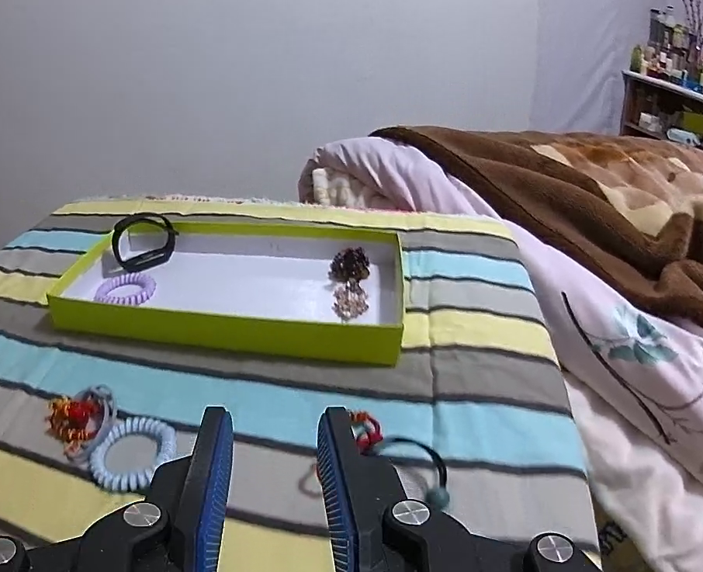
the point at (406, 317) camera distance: 38.1 cm
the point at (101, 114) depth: 119.1 cm
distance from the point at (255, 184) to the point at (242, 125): 20.4 cm
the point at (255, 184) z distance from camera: 150.5 cm
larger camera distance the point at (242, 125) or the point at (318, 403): the point at (242, 125)
